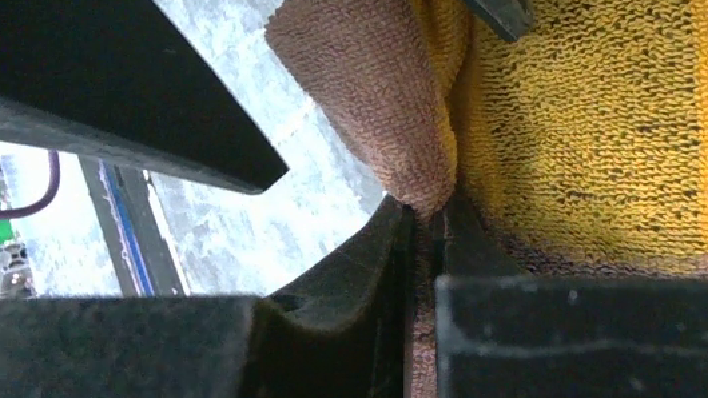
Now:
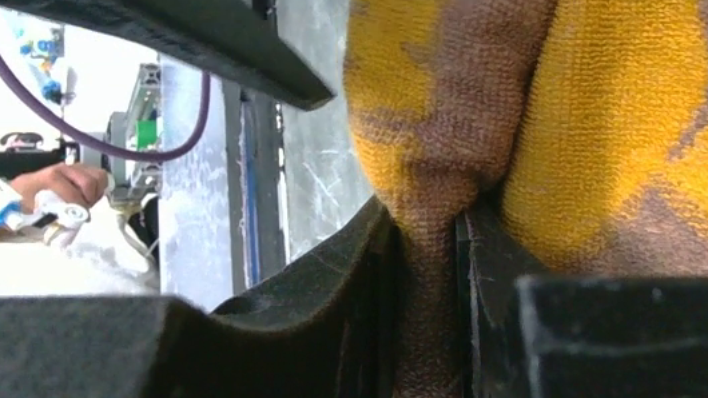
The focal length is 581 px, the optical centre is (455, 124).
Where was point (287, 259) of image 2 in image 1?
[177, 263]
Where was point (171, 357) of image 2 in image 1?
on the gripper
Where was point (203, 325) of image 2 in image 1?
on the gripper
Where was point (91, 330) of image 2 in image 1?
on the gripper
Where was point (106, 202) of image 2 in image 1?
out of view
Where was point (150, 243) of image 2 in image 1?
hidden
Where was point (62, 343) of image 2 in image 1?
on the gripper
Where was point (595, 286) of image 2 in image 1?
on the gripper
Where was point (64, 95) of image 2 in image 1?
out of view
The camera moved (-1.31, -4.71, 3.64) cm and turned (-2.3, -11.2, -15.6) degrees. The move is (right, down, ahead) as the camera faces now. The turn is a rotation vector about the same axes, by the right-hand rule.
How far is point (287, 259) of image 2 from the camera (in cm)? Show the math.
In image 1: (177, 263)
Lens distortion: small
Corrected for the turn = (177, 263) rotated by (2.3, 11.2, 15.6) degrees = (285, 171)
Shift in y = 171 - 259 = -88 px
Pixels from centre = 171 - 124 = 47 px
Depth = (focal length · move down - pixels from centre · move ahead) / shift = (581 · (-4.71) - 47 · 3.64) / (-88) = (-2736.51 - 171.08) / (-88) = -2907.59 / (-88) = 33.0 cm
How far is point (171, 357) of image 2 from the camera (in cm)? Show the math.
In image 1: it moves with the camera, so can't triangulate
Estimated depth ≈ 3.4 cm
